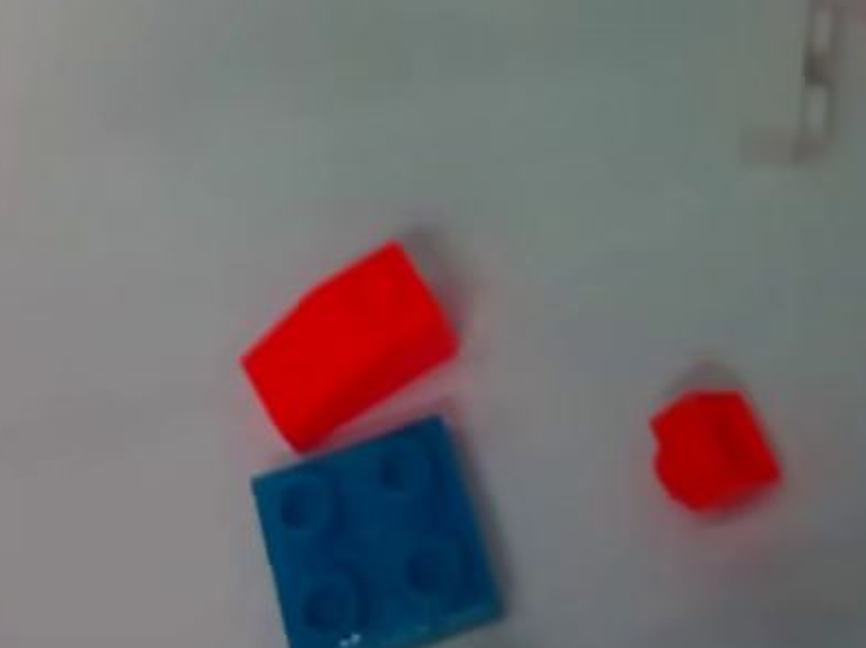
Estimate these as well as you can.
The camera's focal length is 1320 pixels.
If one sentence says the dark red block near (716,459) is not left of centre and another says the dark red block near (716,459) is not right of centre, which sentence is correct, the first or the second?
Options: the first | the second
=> the first
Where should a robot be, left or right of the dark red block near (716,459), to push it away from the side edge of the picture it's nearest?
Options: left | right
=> right
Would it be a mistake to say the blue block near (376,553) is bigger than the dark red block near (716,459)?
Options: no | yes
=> no
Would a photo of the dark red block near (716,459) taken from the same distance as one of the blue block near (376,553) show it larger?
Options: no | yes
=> no
